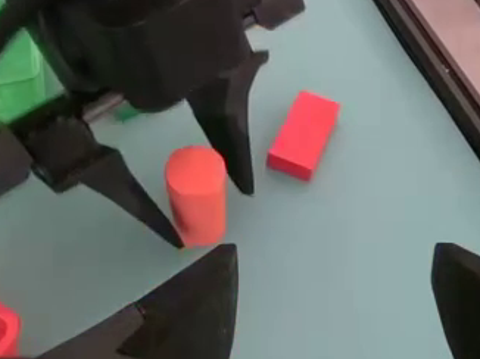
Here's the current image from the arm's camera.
3D distance between the red bar seen at (302, 134) and the salmon-red cylinder block seen at (196, 196) ... 10.4 centimeters
the red bar grip opening ... 3.1 centimeters
farther item, the red bar vs the salmon-red cylinder block ... the red bar
the salmon-red cylinder block real width ... 2.7 centimeters
